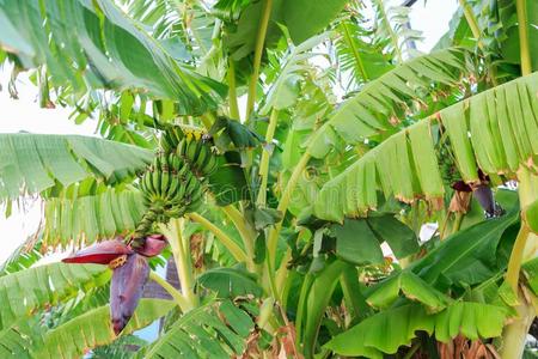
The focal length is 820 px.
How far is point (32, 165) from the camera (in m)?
2.118
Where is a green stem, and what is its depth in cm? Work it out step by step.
Location: (285, 205)
Edges: (269, 259), (307, 150)
Span in the image = √((307 - 269)² + (259 - 150)²) = 115 px
True span ≈ 38.1 cm
Distance = focal length × true span / span in the image = 820 × 38.1 / 115 = 271.7 cm
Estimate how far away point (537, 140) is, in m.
2.077
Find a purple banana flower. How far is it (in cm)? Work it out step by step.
Location: (122, 272)
Edges: (117, 334), (122, 238)
Span in the image = √((122 - 117)² + (334 - 238)²) = 96 px
True span ≈ 27.7 cm
Distance = focal length × true span / span in the image = 820 × 27.7 / 96 = 236.6 cm
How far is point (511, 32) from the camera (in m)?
2.742
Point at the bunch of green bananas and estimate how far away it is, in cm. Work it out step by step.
Location: (169, 190)
Edges: (144, 233), (183, 160)
Span in the image = √((183 - 144)² + (233 - 160)²) = 83 px
True span ≈ 23.6 cm
Distance = focal length × true span / span in the image = 820 × 23.6 / 83 = 233.2 cm
